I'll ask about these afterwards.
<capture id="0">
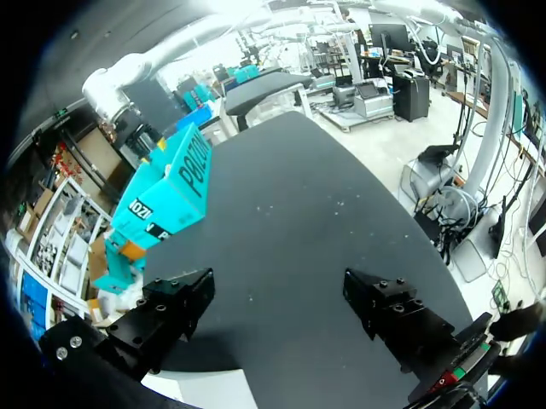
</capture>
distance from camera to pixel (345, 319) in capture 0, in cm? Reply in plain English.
The depth is 21.2 centimeters.
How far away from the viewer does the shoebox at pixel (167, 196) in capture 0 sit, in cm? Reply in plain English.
Close to 36.7 centimeters.
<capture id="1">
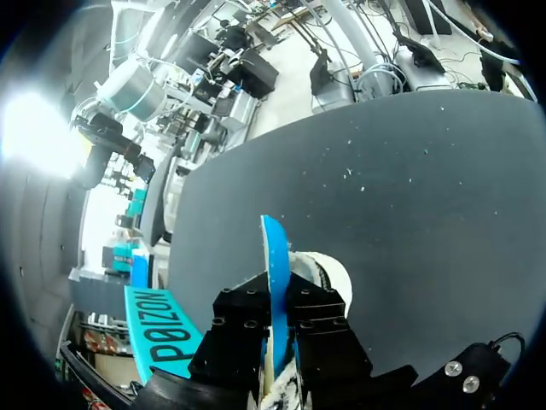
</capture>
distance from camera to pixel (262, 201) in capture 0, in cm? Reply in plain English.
Close to 41.1 centimeters.
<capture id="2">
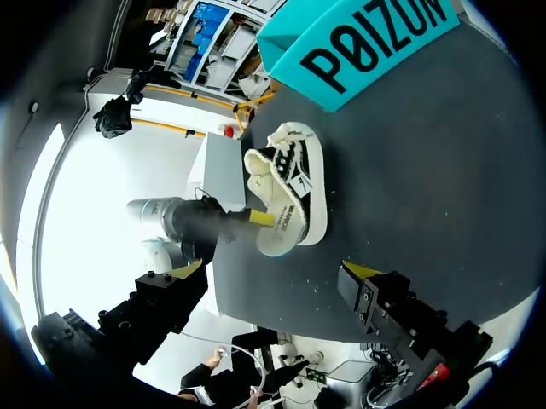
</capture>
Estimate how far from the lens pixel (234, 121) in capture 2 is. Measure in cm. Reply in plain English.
Estimated at 224.6 centimeters.
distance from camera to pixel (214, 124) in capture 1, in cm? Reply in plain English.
Its depth is about 194.7 centimeters.
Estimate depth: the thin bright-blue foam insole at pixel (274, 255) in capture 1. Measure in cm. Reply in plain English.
Looks like 9.8 centimeters.
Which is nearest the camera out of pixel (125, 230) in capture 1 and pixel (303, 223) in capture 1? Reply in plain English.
Pixel (303, 223) in capture 1 is in front.
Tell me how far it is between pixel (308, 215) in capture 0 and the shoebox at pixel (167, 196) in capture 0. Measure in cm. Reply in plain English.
Roughly 32.6 centimeters.
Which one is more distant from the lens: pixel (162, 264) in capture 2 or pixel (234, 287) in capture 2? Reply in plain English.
Pixel (234, 287) in capture 2 is the farther one.
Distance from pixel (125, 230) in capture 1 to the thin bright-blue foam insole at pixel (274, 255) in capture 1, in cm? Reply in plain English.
Around 567.1 centimeters.
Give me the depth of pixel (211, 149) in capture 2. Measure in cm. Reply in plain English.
Looks like 58.4 centimeters.
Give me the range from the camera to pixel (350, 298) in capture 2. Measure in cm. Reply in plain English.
I'd say 8.0 centimeters.
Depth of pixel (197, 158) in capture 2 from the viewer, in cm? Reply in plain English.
Pixel (197, 158) in capture 2 sits about 70.9 centimeters away.
